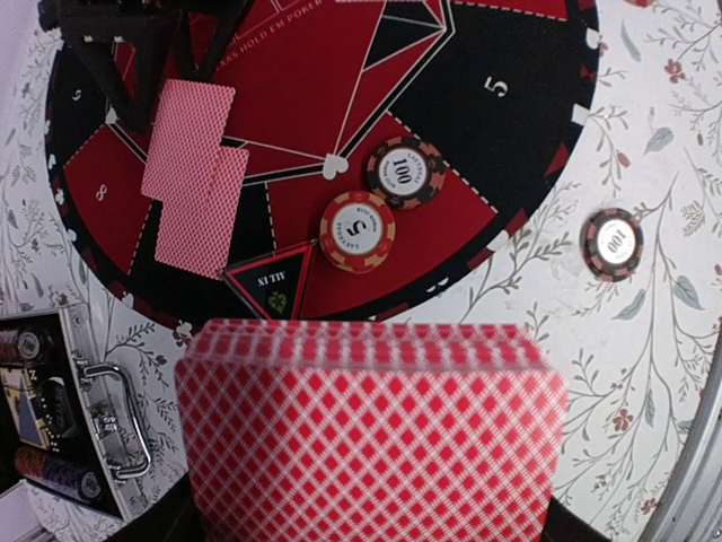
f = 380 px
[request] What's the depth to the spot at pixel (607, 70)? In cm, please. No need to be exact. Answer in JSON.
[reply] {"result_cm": 19}
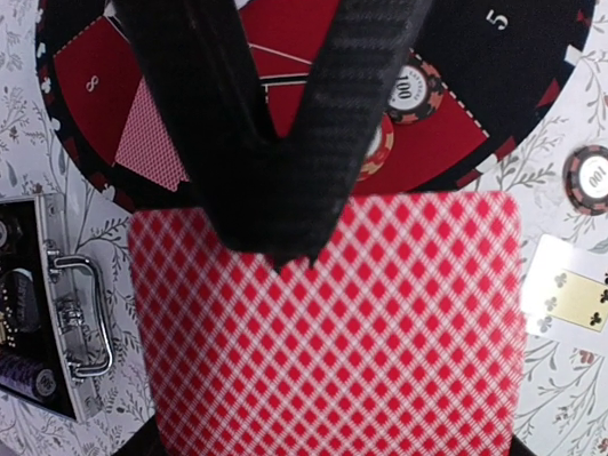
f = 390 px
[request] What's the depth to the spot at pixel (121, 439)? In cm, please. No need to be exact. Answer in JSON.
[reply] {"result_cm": 31}
